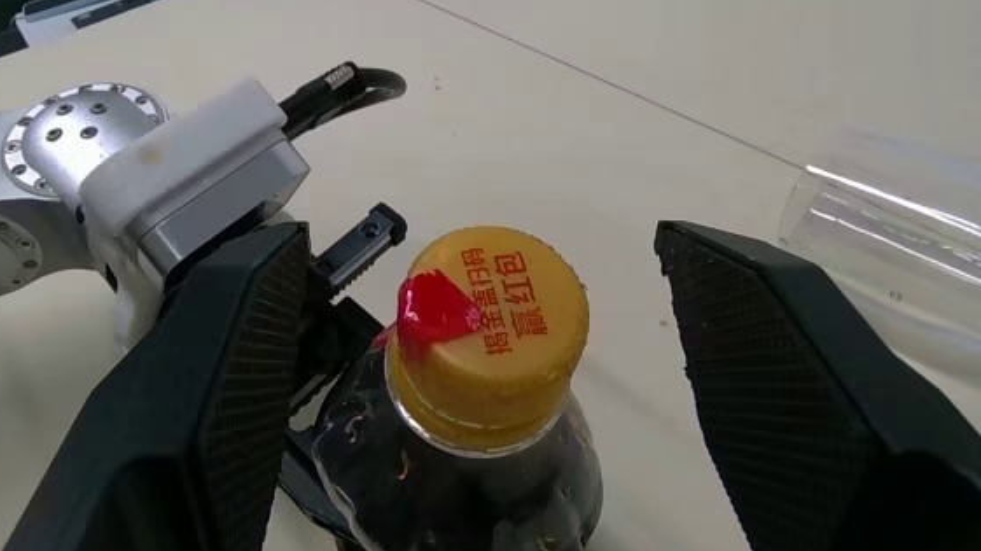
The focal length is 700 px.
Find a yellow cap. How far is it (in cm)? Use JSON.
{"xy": [481, 389], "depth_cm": 9.6}
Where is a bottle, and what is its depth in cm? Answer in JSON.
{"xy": [453, 453], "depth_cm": 11.3}
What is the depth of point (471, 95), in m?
0.452
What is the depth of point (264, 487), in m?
0.076
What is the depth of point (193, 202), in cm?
15.9
